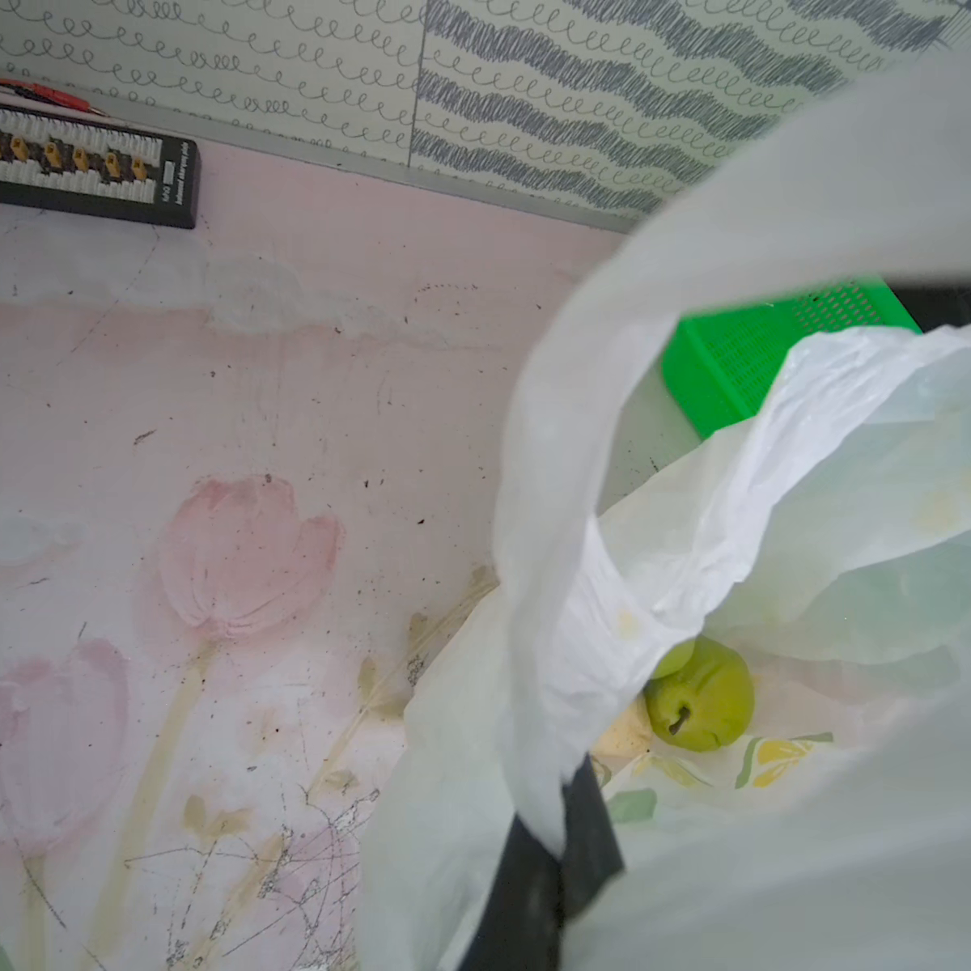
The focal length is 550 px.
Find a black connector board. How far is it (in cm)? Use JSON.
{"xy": [24, 156], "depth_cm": 38.8}
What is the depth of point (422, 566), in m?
0.414
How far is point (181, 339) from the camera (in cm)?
40.5
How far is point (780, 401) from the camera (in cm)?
14.5
